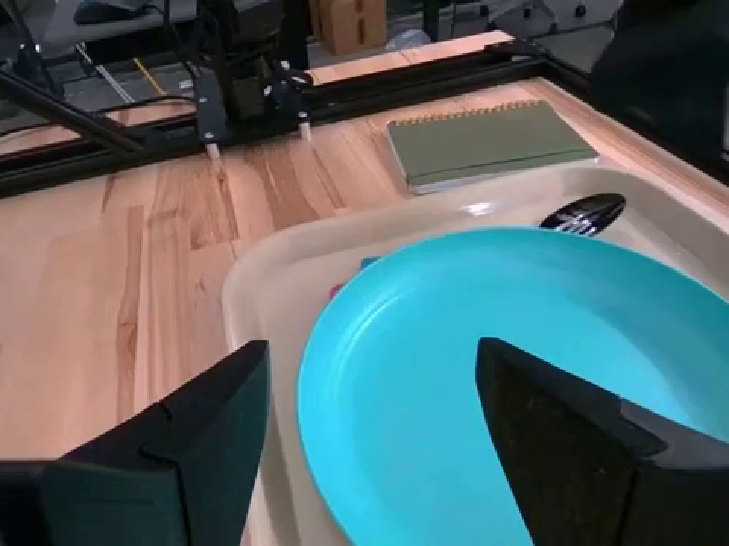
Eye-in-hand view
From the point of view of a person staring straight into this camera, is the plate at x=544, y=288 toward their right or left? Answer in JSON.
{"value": "left"}

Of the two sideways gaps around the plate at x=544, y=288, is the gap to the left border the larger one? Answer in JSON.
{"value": "yes"}

